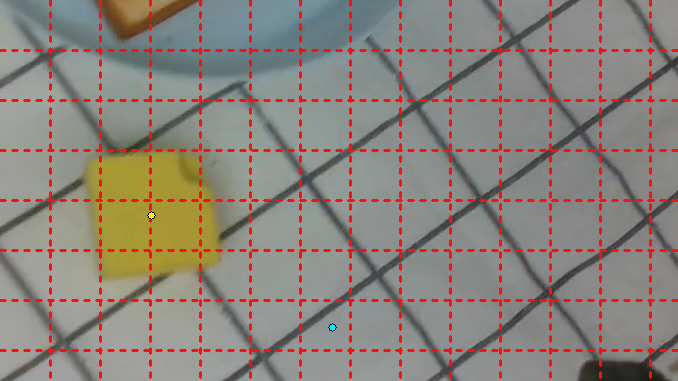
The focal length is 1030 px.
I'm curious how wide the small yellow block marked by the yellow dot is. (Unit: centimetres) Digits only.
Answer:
3.6
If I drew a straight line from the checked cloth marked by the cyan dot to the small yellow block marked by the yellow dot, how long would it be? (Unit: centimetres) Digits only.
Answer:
7.7
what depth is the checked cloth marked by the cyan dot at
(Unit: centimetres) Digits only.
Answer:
33.5
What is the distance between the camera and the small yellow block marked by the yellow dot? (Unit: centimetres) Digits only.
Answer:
29.5
